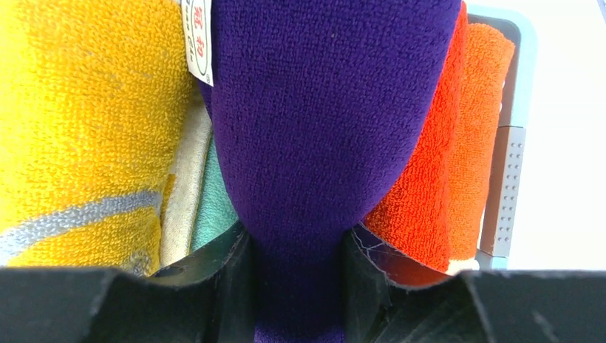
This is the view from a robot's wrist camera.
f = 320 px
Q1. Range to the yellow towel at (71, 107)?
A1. 3 in

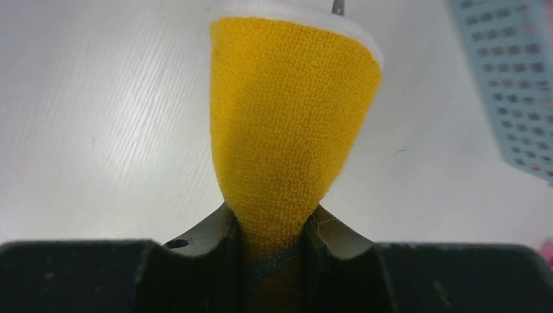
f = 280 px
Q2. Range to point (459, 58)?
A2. 10 in

